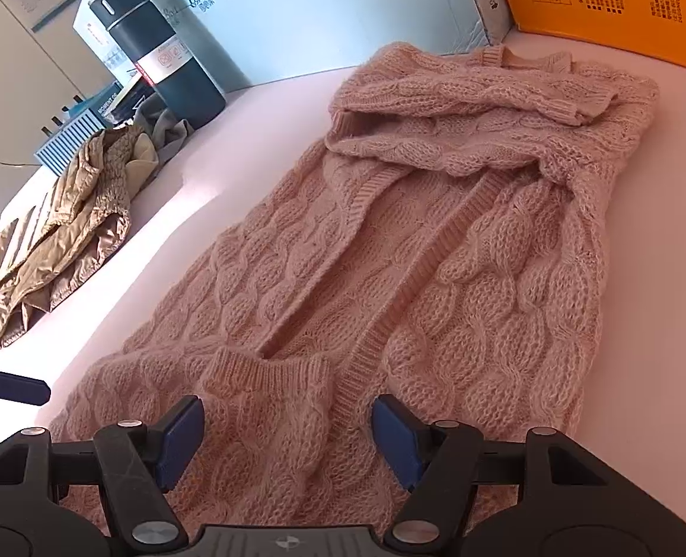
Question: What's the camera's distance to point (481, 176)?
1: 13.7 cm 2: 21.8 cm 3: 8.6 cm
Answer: 2

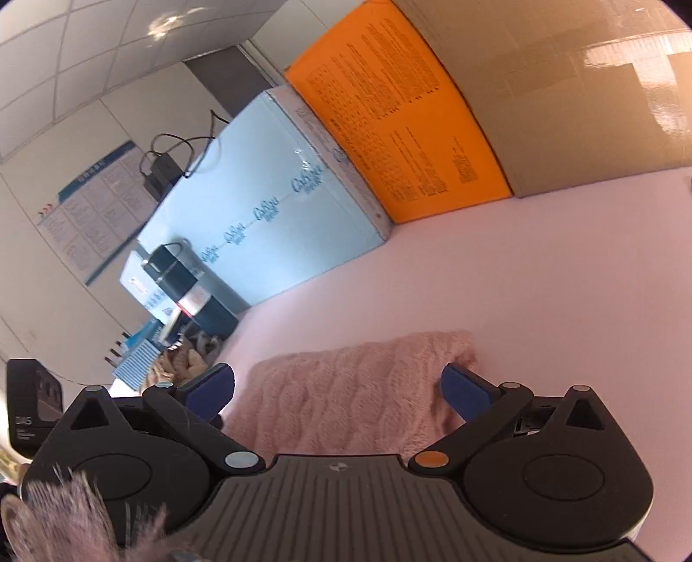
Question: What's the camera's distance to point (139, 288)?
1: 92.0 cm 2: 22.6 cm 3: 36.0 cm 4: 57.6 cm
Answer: 1

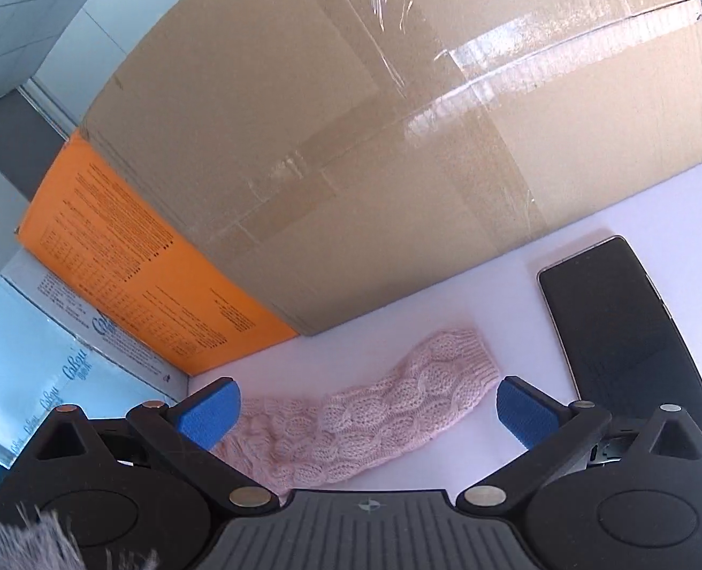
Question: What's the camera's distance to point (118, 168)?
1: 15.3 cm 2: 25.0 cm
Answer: 2

